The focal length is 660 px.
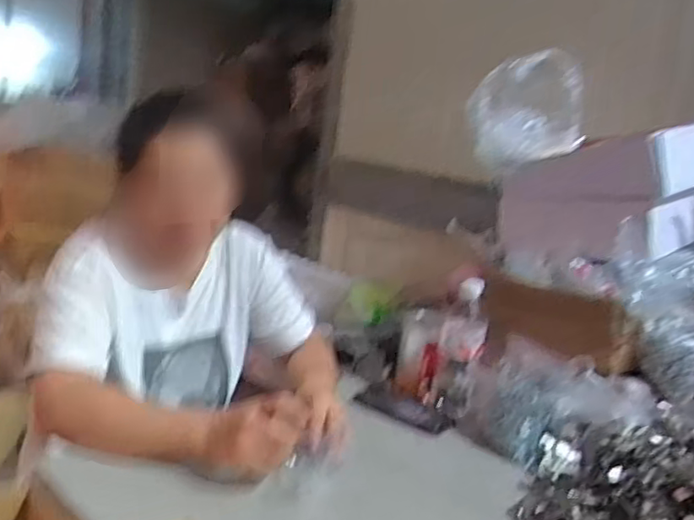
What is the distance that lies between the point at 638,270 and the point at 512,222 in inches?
9.42

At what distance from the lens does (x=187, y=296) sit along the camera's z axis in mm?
1071

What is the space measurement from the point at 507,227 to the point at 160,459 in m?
0.711

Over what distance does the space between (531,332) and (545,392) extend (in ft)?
0.333

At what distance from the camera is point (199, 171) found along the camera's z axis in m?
0.970

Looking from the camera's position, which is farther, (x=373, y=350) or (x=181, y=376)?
(x=373, y=350)

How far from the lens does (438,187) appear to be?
1404 mm

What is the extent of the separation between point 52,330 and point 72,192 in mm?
1608

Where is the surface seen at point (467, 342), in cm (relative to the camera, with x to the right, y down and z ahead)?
(19.8, 13.5, 108.0)

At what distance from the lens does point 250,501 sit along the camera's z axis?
31.10 inches

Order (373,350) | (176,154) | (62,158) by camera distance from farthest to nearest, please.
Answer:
(62,158)
(373,350)
(176,154)

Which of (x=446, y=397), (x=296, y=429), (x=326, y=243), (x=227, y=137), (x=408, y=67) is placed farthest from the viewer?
(x=227, y=137)

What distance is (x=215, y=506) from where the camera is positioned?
786 mm

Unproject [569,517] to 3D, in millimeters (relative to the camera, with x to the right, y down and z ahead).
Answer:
(257, 298, 760)

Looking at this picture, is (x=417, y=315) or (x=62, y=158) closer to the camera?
(x=417, y=315)

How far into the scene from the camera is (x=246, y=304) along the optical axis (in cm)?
113.6

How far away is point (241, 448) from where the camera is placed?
77.3cm

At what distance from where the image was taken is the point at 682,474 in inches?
27.05

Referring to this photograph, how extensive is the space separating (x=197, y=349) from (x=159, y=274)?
144mm

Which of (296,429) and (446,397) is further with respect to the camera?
(446,397)

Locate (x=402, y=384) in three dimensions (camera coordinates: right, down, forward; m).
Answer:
(0.098, 0.220, 1.159)

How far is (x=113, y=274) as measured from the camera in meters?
0.968

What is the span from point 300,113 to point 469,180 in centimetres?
170.7
